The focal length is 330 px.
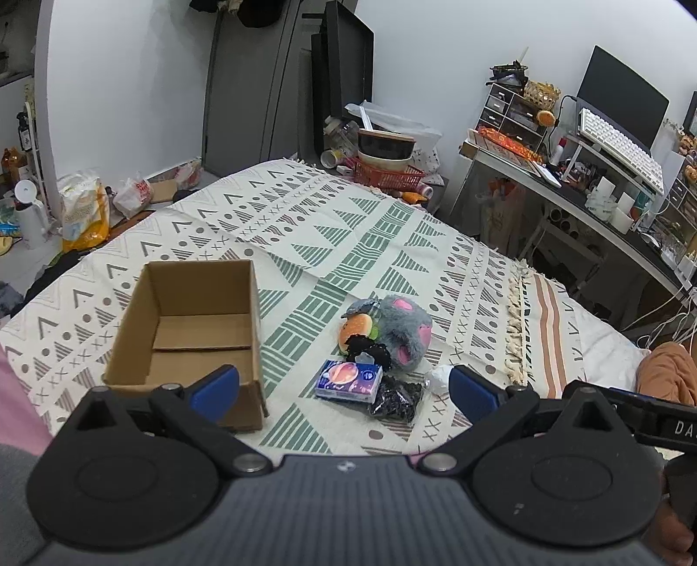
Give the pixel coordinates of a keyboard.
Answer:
(620, 147)

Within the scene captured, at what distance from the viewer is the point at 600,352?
608 mm

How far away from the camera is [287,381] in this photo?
0.395 m

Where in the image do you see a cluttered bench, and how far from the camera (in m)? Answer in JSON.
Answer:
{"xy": [580, 207], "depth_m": 0.632}

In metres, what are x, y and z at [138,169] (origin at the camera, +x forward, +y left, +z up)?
(1.305, 1.036, 0.610)

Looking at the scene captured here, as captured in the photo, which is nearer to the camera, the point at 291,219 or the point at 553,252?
the point at 291,219

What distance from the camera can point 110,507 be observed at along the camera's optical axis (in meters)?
0.037

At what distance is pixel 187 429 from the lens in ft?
0.224

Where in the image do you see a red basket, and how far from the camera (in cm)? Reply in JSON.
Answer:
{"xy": [384, 173], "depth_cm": 84.1}

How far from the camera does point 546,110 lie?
761 mm

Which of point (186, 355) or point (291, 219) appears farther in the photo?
point (291, 219)

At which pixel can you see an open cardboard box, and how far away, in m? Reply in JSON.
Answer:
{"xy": [195, 331], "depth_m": 0.422}

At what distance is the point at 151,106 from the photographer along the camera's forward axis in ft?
3.844

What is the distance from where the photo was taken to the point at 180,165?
153.6 cm

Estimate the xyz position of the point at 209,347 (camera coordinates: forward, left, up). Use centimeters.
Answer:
(40.0, 18.0, -7.5)

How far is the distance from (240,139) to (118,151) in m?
0.657

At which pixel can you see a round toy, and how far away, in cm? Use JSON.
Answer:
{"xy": [403, 332], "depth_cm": 40.7}

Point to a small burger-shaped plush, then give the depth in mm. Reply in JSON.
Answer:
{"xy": [355, 332], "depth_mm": 428}

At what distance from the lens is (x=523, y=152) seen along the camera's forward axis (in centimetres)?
81.2

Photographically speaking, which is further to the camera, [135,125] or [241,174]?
[135,125]

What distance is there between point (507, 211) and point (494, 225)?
7.1 cm

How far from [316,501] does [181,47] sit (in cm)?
180.2

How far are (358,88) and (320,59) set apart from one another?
0.232 metres
